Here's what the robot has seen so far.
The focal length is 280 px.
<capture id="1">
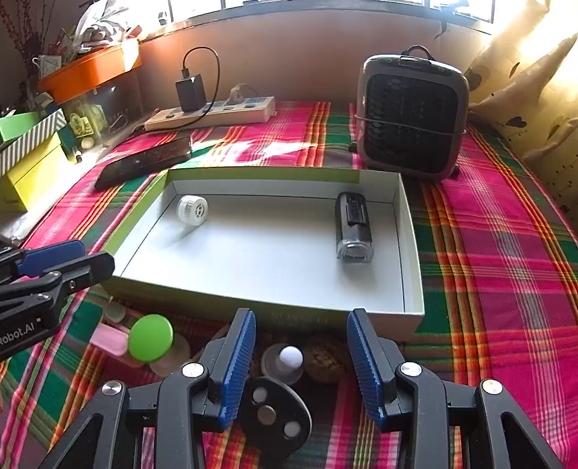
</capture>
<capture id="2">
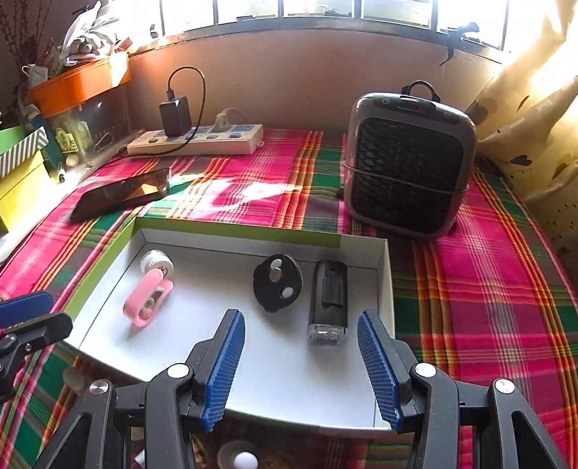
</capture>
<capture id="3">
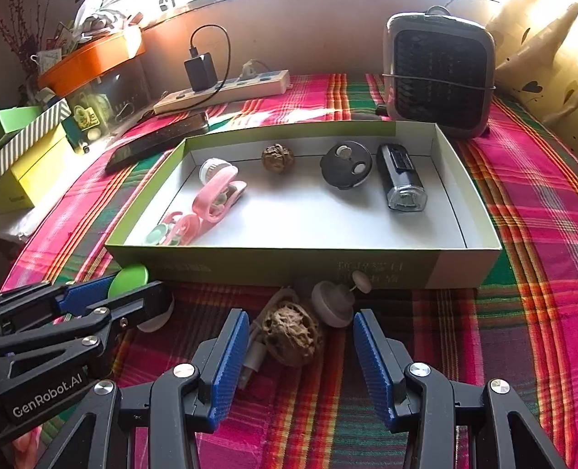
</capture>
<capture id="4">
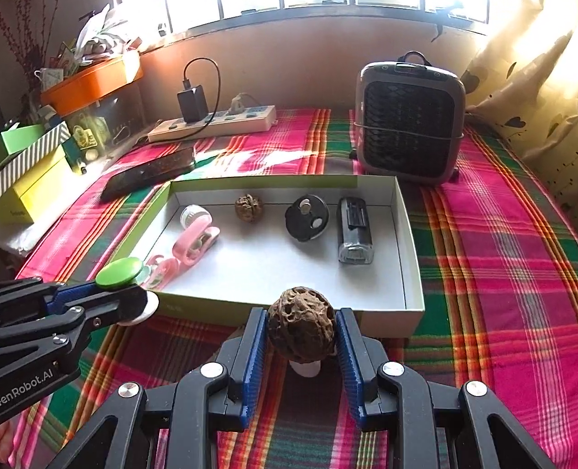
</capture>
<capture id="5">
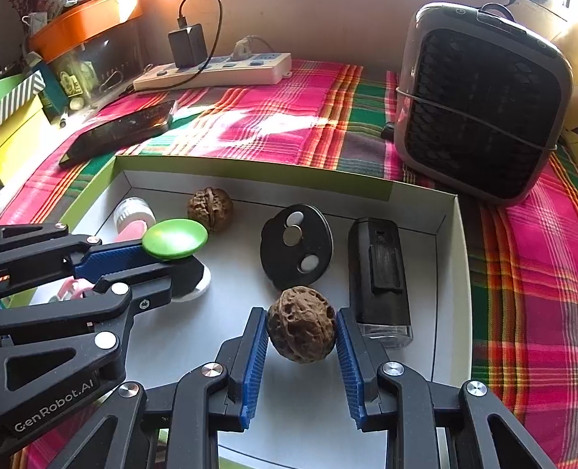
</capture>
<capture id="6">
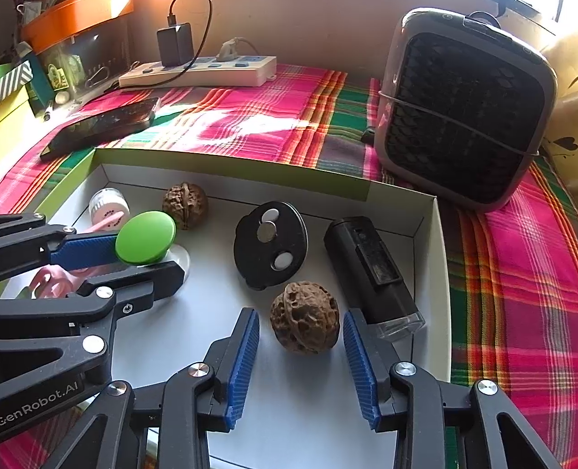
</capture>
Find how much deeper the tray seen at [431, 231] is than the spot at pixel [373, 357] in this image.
2.0 inches
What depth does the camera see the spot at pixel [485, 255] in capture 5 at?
5.9 inches
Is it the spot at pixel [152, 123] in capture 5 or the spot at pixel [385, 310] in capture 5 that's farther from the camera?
the spot at pixel [152, 123] in capture 5
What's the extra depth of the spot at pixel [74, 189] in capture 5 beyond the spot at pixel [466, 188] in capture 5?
2.4 inches
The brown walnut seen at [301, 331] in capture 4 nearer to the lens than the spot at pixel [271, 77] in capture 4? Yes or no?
yes
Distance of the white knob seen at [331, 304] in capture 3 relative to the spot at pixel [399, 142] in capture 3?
6.7 inches
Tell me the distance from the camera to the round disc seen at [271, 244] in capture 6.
5.3 inches
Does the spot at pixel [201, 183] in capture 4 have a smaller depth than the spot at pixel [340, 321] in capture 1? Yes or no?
no
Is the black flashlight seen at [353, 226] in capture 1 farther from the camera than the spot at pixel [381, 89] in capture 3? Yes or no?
no
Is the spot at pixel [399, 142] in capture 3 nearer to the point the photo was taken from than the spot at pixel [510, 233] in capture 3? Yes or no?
no
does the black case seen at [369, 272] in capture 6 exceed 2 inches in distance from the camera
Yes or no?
yes
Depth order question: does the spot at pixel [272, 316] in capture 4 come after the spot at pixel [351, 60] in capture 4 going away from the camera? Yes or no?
no
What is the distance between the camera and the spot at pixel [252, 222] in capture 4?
10.8 inches
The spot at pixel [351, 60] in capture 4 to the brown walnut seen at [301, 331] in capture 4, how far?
21.3 inches
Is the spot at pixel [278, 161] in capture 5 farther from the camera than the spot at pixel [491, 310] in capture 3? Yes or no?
yes
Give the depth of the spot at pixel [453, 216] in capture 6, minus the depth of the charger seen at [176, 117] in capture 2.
-9.6 inches
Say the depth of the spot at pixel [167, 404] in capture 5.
2.6 inches
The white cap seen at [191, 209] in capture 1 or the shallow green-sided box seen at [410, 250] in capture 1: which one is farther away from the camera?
the white cap
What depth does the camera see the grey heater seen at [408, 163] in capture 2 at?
8.6 inches
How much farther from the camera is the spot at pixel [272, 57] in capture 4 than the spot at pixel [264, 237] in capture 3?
12.2 inches
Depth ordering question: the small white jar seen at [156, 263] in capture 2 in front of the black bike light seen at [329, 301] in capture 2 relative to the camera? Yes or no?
no
